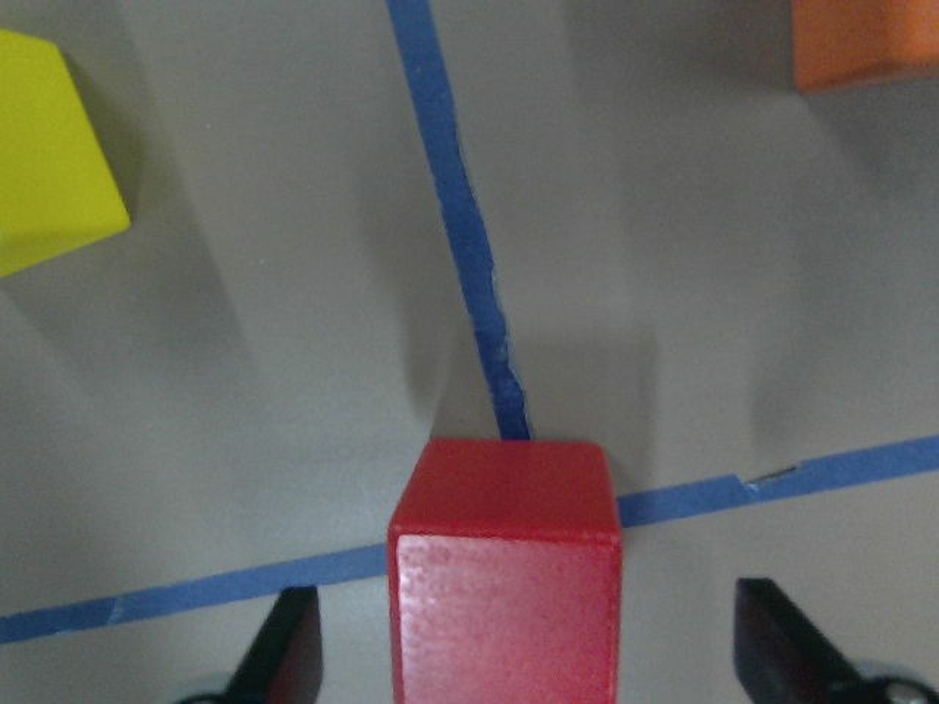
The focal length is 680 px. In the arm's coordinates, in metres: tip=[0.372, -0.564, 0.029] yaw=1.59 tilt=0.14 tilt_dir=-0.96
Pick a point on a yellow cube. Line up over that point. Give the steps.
Yellow cube: pixel (60, 198)
Spot straight below the gripper: (522, 597)
Gap right in the picture: about -0.103 m
Gap up in the picture: about 0.094 m
Picture right, in the arm's axes = (cos(yaw), sin(yaw)) = (cos(1.59), sin(1.59)) = (-0.019, 1.000)
Picture up, in the arm's axes = (-sin(yaw), cos(yaw)) = (-1.000, -0.019)
Move = gap right * picture right + gap up * picture up = -0.103 * (-0.019, 1.000) + 0.094 * (-1.000, -0.019) = (-0.092, -0.105) m
Target = tip + move = (0.372, -0.564) + (-0.092, -0.105) = (0.280, -0.669) m
Distance to move = sqrt((-0.092)^2 + (-0.105)^2) = 0.140 m
Lined up before moving (within 0.02 m)? 0.140 >= 0.02, so no
